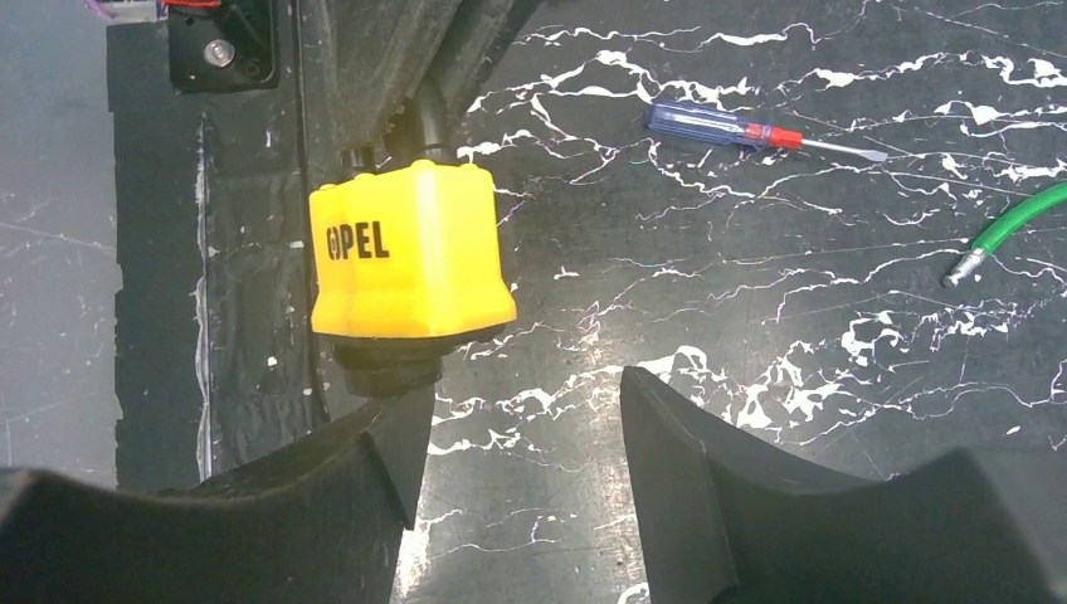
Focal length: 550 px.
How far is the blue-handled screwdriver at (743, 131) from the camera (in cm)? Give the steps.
Real size ≈ 16.4 cm
Edges: (649, 112), (884, 160)
Size in the image = √((884 − 649)² + (160 − 112)²) = 240 px
Distance = focal length × real size ÷ size in the image = 550 × 16.4 ÷ 240 = 37.6 cm
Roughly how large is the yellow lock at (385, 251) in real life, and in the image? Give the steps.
Real size ≈ 4.2 cm
Edges: (315, 256), (498, 245)
Size in the image = √((498 − 315)² + (256 − 245)²) = 183 px
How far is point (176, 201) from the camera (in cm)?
35.5
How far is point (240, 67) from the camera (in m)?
0.371
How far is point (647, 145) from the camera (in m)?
0.375
